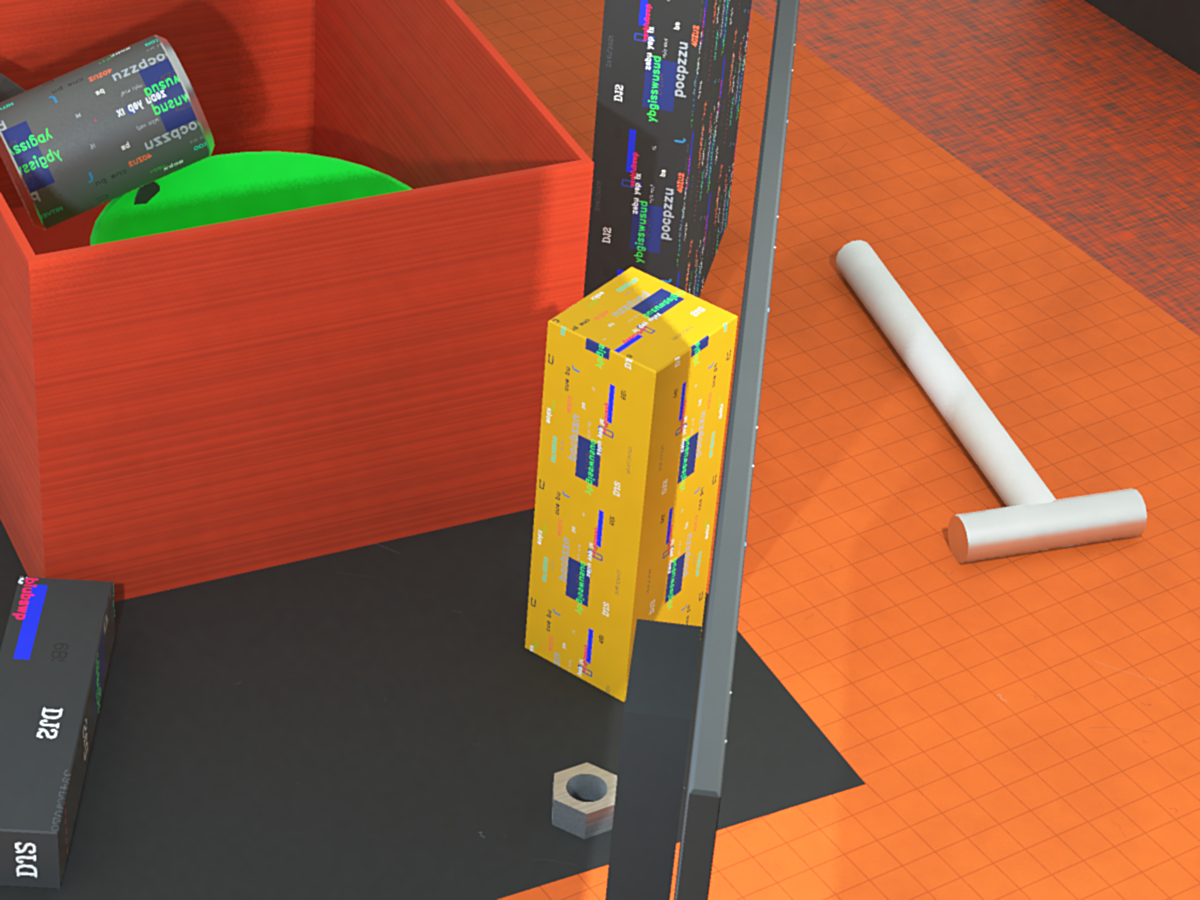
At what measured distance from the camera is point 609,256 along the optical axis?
170.3 cm

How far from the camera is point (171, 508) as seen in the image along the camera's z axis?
1530 mm

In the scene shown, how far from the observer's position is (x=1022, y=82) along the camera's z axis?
4054 mm

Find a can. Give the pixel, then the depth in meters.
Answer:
[102, 131], 1.606 meters

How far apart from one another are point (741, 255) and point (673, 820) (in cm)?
81.2

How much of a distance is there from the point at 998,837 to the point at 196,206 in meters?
0.60

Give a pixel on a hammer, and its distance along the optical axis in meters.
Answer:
(985, 439), 1.686 meters

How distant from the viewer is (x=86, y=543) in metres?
1.52

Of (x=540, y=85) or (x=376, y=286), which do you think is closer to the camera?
(x=376, y=286)

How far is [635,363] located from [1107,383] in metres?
0.48

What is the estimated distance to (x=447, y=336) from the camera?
1.54 m

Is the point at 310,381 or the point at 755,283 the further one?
the point at 310,381

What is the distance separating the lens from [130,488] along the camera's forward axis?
4.958 ft

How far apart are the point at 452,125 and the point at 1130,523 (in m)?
0.45

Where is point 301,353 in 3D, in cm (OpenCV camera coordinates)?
(-15.4, -5.0, 150.9)

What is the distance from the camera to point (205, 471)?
1.53 metres

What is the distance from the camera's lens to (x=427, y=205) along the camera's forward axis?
1.49 m

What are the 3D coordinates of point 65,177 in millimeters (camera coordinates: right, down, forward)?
(-294, -150, 1607)

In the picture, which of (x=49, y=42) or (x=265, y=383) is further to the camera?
(x=49, y=42)
